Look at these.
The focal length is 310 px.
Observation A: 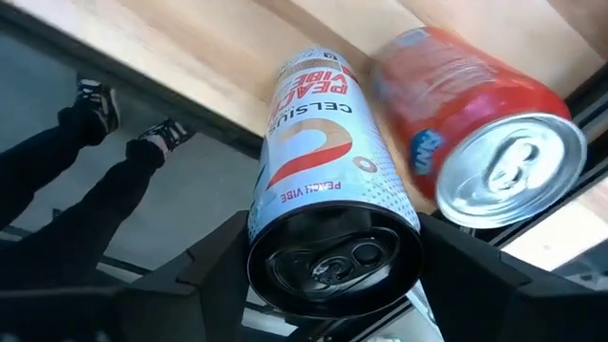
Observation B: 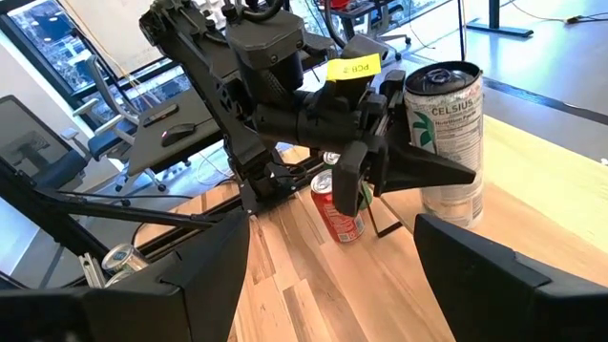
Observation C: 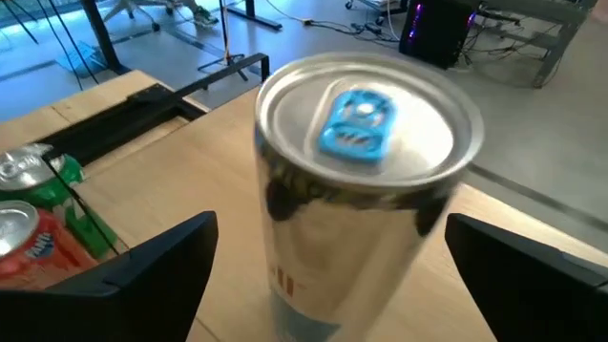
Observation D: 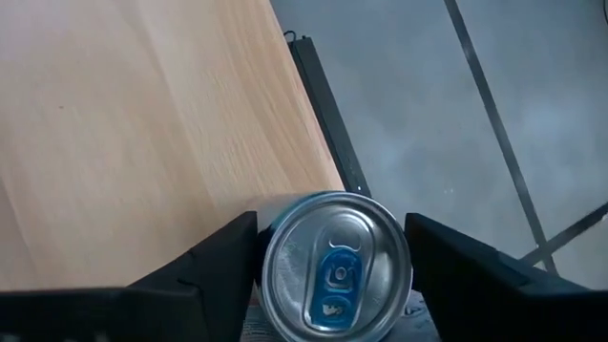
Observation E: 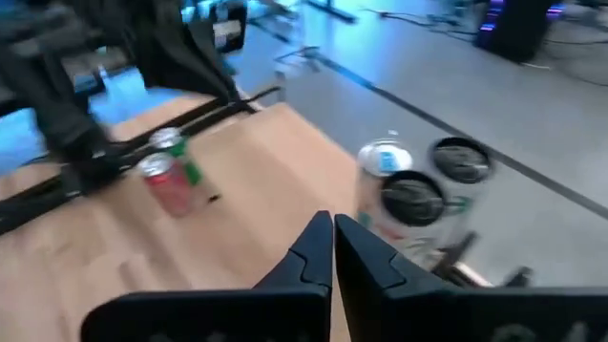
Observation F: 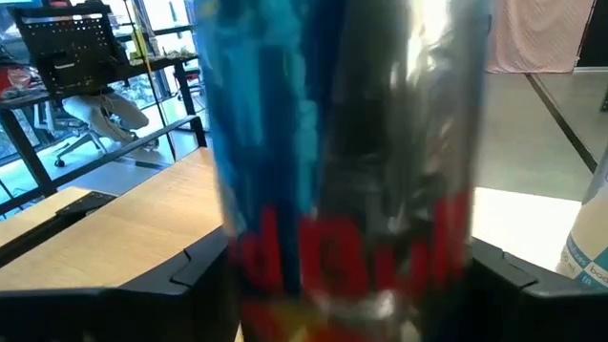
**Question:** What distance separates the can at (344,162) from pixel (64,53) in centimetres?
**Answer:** 218.5

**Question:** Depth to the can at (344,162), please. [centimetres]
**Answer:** 5.7

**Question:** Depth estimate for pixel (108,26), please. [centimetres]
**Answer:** 188.5

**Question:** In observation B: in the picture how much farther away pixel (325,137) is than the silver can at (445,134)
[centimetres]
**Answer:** 4.3

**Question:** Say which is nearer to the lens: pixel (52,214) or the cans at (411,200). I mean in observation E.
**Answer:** cans at (411,200)

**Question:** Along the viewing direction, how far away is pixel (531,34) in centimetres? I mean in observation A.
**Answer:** 20.1

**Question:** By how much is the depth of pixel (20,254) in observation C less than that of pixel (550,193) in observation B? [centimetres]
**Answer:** 8.1

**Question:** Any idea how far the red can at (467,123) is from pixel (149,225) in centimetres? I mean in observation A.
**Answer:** 138.6

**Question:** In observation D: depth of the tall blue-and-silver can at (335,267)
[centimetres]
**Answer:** 9.6

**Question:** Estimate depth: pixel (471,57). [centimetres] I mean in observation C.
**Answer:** 263.0

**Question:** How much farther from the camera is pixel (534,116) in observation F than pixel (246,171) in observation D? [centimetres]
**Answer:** 251.3

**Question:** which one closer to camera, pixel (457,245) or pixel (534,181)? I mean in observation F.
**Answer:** pixel (457,245)

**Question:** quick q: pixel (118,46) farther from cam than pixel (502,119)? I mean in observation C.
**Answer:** yes

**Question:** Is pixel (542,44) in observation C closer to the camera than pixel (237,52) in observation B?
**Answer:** no

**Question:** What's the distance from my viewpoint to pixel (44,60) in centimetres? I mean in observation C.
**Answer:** 222.2

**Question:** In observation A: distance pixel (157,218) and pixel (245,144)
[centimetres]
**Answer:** 116.4

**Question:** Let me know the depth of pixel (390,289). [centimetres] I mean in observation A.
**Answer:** 9.5

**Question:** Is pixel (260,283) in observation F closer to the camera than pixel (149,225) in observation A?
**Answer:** yes

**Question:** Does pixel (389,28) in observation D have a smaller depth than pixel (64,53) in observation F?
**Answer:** yes

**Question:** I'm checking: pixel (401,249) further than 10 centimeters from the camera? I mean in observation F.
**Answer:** no

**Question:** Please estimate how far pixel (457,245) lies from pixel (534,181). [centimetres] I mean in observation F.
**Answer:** 229.3

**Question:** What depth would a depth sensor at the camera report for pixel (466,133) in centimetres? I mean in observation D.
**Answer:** 149.7

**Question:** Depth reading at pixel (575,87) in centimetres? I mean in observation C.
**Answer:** 235.0

